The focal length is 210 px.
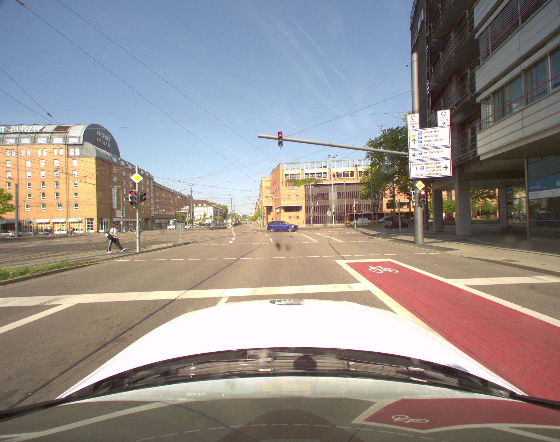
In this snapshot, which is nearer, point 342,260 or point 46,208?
point 342,260

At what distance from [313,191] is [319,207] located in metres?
5.34

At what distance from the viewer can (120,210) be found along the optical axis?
63333 mm

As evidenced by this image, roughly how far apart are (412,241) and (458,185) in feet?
17.5

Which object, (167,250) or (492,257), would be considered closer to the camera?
(492,257)

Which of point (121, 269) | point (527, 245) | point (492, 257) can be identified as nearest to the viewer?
point (121, 269)

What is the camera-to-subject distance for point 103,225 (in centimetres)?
5613

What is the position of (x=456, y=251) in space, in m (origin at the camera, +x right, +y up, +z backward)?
(7.79, -1.41, -9.45)

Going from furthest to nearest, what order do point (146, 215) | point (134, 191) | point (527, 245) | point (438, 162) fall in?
point (146, 215) > point (134, 191) > point (438, 162) > point (527, 245)

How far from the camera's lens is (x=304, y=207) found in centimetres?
6688

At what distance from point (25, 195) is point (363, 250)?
8164 cm

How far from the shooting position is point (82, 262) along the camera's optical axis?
8188mm

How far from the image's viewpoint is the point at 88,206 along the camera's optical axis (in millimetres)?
53352

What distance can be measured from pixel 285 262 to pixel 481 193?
6296cm

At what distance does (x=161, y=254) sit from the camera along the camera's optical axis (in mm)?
9916

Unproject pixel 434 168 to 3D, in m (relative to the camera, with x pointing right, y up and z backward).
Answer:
(8.86, 3.00, -12.31)

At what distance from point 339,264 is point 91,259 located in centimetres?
1069

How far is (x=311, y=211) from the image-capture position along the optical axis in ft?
193

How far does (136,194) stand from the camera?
72.7m

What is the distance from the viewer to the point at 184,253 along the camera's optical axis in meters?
10.1

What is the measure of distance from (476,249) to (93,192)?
7257 centimetres

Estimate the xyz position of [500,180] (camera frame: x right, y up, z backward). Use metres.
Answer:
(15.68, 2.81, -15.17)

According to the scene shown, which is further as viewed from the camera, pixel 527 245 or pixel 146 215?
pixel 146 215
